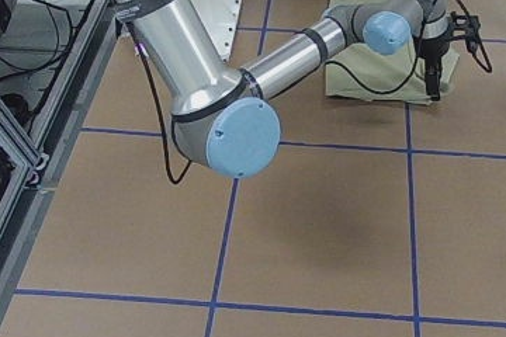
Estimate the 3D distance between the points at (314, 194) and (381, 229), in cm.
16.8
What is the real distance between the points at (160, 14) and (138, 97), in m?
0.730
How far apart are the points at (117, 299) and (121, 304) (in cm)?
1.2
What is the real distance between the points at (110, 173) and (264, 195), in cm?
36.3
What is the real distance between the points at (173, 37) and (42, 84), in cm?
194.6
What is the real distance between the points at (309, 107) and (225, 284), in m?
0.493
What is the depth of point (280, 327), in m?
0.993
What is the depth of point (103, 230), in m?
1.111
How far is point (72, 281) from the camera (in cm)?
104.7
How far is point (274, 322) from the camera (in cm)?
100.2
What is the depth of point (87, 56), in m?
2.536
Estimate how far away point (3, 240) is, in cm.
195.3
